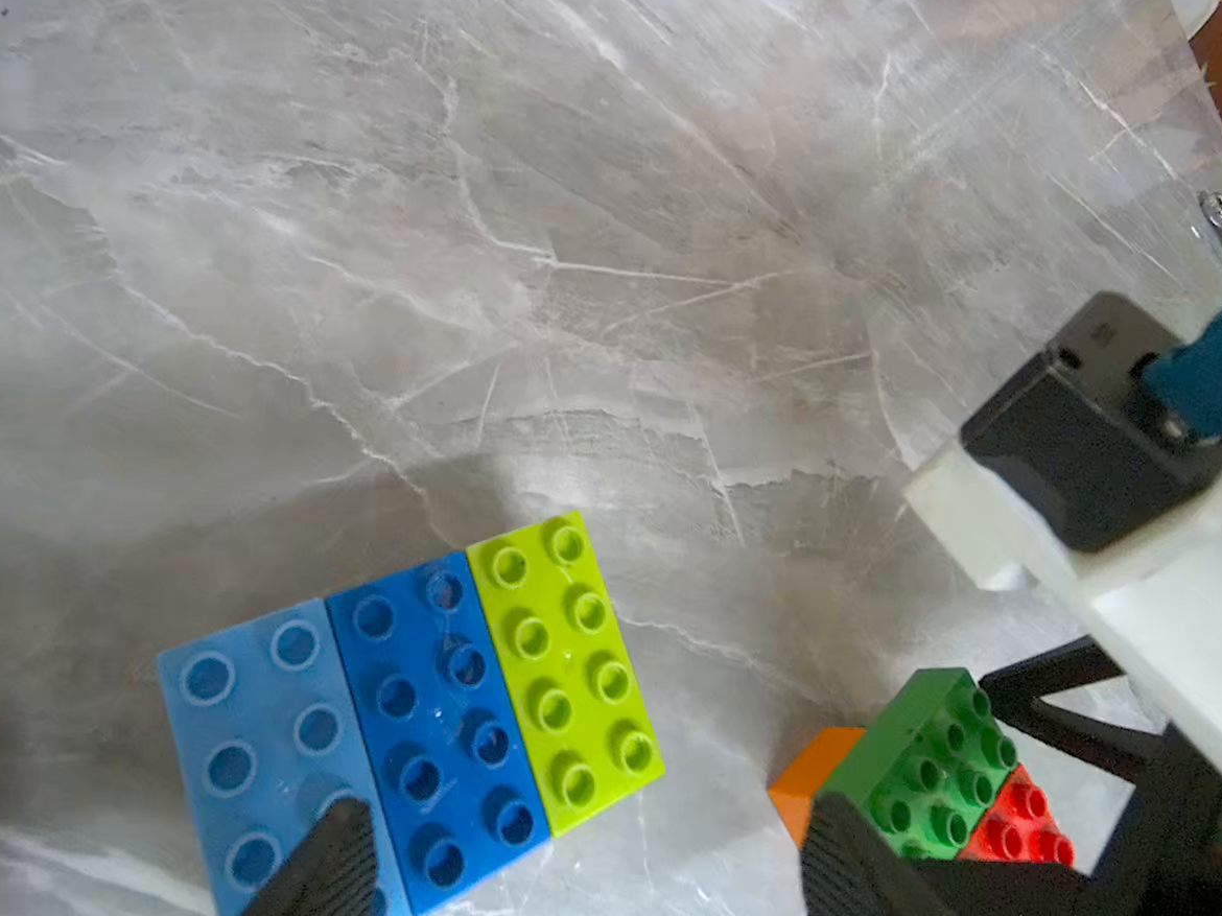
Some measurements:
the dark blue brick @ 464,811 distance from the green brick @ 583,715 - 3.3 cm
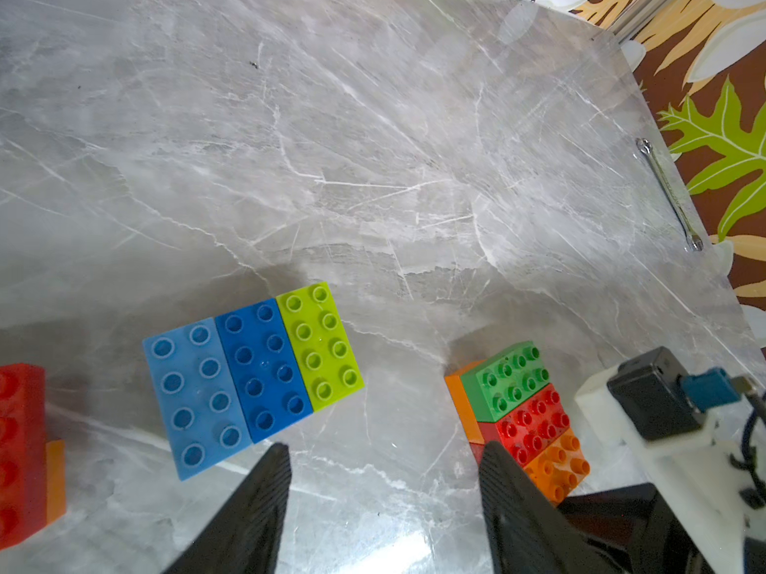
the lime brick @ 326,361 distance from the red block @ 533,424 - 15.2 cm
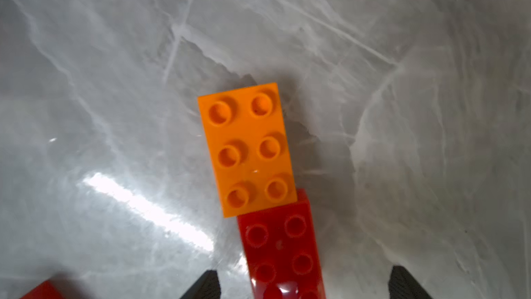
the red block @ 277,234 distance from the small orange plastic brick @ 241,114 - 5.0 cm
